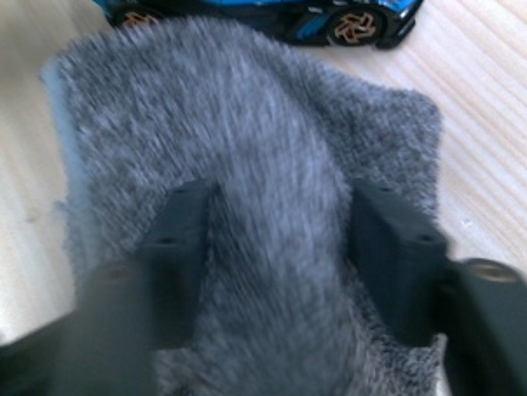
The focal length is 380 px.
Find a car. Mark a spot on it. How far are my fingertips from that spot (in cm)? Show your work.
Where the fingertips would meet: at (275, 208), depth ~ 11.2 cm
Car: at (269, 0), depth ~ 14.9 cm
Forward = object depth - fingertip depth = 14.9 - 11.2 = 3.7 cm
Right of the fingertips ~ 0.1 cm
Down from the fingertips ~ -7.9 cm
Total distance = sqrt(forward**2 + right**2 + down**2) = sqrt(3.7**2 + 0.1**2 + (-7.9)**2) = 8.7 cm
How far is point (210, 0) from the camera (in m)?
0.151
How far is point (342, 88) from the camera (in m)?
0.094
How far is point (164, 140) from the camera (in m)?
0.093
